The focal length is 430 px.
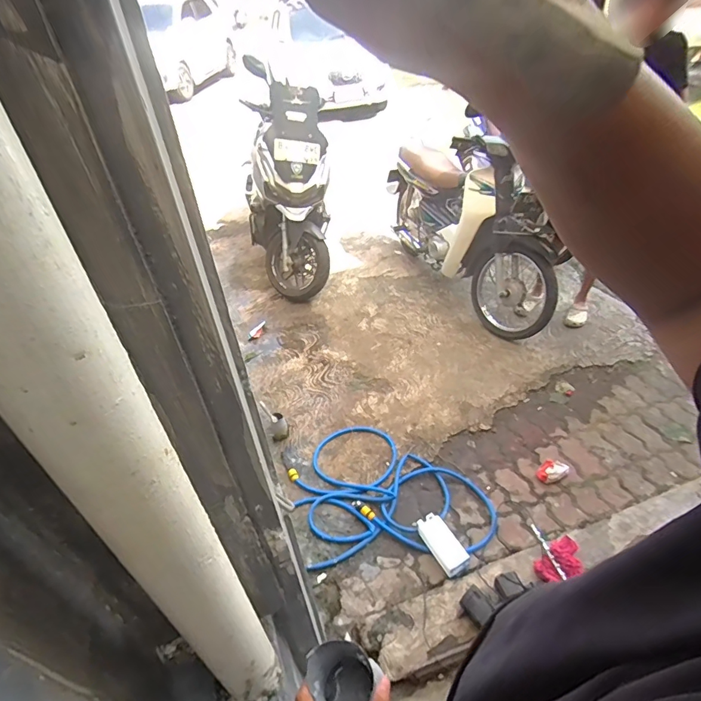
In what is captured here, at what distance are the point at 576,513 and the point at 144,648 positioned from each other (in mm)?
1592

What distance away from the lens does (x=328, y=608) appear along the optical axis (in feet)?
4.850

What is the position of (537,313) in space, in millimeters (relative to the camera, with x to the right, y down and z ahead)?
(1076, -215, 2496)

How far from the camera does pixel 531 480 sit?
178.3 centimetres

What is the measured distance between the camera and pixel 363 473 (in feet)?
6.239

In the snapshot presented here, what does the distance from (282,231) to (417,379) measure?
130.4 centimetres

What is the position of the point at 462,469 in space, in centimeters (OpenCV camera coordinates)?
(48.9, 51.8, 189.1)

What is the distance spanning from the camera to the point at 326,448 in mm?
2020

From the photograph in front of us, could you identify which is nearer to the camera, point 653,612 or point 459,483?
point 653,612

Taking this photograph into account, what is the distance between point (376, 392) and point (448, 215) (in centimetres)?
125.2

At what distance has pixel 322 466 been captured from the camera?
1931mm

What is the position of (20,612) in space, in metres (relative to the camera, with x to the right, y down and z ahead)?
(-0.259, 0.205, 0.339)

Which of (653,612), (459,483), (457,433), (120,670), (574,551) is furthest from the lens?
(457,433)

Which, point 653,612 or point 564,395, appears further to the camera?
point 564,395

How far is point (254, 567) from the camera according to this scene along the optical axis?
0.611m

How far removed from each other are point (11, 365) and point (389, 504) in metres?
1.684

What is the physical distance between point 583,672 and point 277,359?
2.291 metres

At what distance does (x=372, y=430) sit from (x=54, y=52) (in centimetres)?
191.3

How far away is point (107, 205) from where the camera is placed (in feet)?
0.937

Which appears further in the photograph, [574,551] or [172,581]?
[574,551]

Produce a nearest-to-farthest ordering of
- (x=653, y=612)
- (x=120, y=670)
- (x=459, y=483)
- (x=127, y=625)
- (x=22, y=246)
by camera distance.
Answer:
(x=22, y=246) → (x=653, y=612) → (x=120, y=670) → (x=127, y=625) → (x=459, y=483)

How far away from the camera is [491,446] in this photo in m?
1.961

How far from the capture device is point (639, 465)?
182.3 cm
